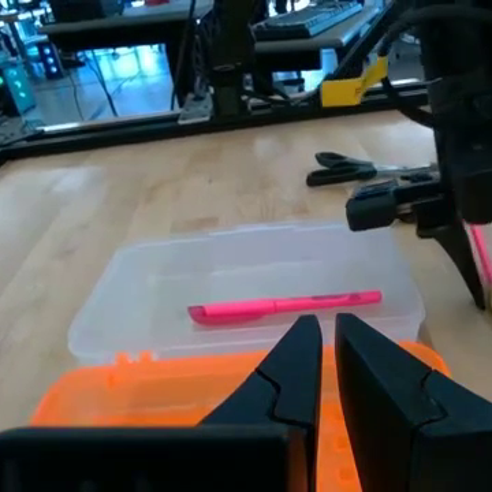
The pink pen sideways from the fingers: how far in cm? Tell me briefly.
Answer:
Close to 0.8 cm left.
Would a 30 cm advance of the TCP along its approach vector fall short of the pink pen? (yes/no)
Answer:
no
